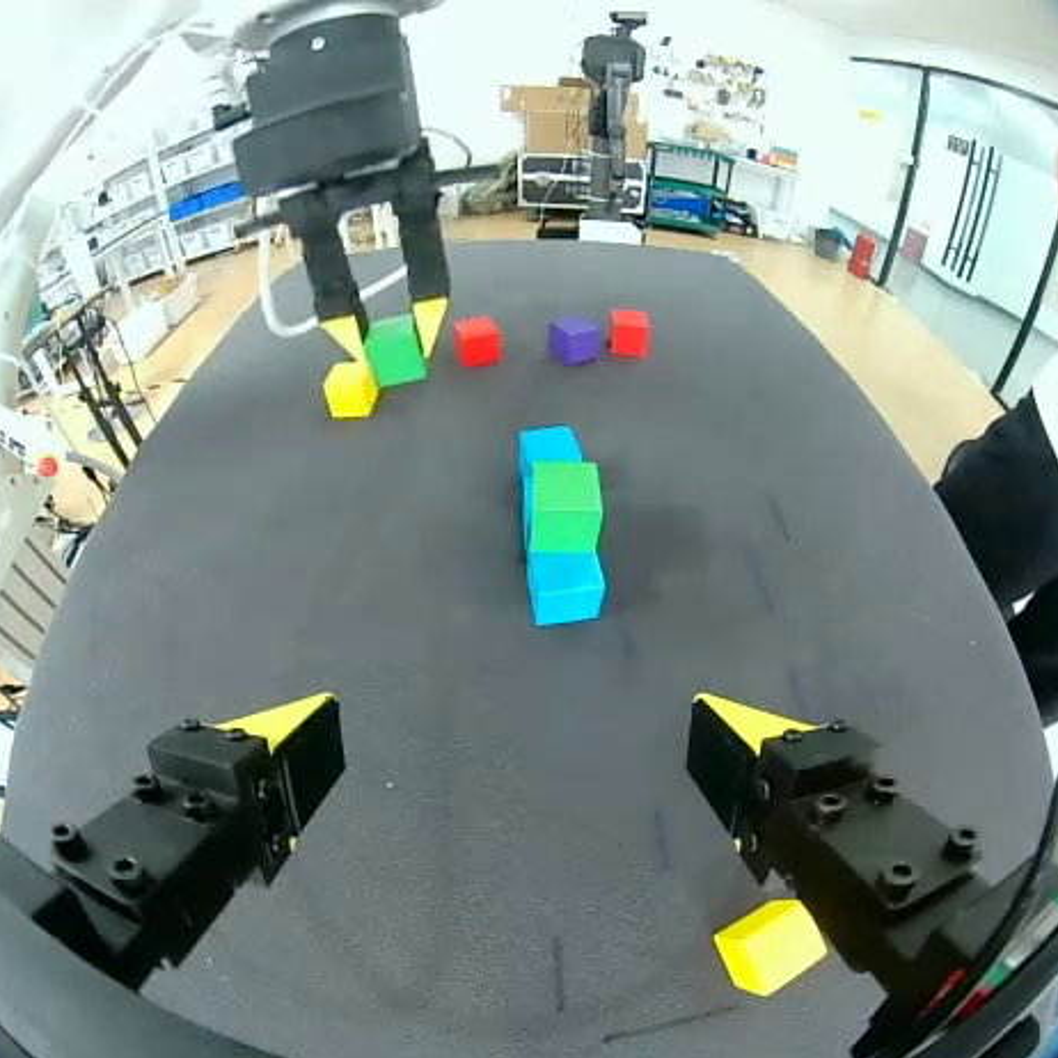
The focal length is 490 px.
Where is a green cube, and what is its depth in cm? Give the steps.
Pixel: (566, 525)
Edge pixels: (564, 463), (564, 553)
Apparent span = 553 - 463 = 90 px
Physical span ≈ 4.0 cm
Depth = focal length · physical span / apparent span = 490 · 4.0 / 90 = 21.8 cm
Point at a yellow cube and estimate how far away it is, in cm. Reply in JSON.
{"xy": [351, 390], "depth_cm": 31.7}
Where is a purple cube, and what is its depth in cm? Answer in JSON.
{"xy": [575, 342], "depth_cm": 36.4}
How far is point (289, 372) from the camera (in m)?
0.380
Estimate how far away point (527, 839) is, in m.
0.166
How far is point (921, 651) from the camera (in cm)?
21.1
